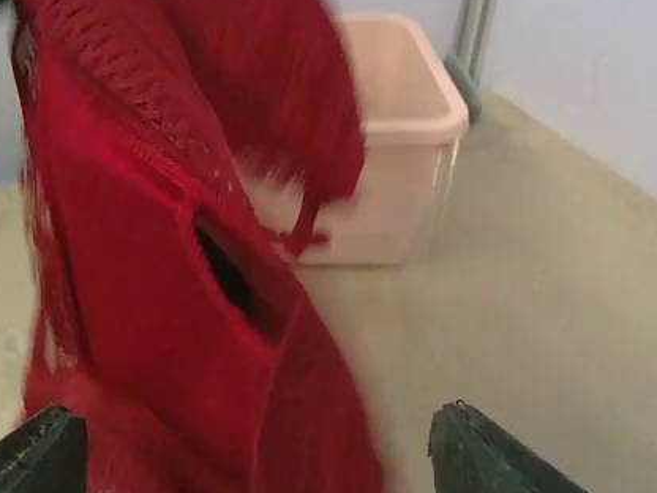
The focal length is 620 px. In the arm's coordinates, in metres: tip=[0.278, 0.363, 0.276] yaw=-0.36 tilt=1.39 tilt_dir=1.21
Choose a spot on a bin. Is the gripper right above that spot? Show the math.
Bin: at (390, 136)
Where the gripper would land: below the image
Offset right in the image ≈ 0.086 m
Offset up in the image ≈ 0.304 m
Image right, in the arm's axes = (cos(yaw), sin(yaw)) = (cos(-0.36), sin(-0.36)) = (0.936, -0.352)
Image up, in the arm's axes = (-sin(yaw), cos(yaw)) = (0.352, 0.936)
Move = offset right × image right + offset up × image up = 0.086 × (0.936, -0.352) + 0.304 × (0.352, 0.936) = (0.188, 0.254) m
Goal = tip + move = (0.278, 0.363) + (0.188, 0.254) = (0.466, 0.617) m
Distance to move = √(0.188² + 0.254²) = 0.316 m
Lined up (within 0.02 m)? 0.316 ≥ 0.02, so no
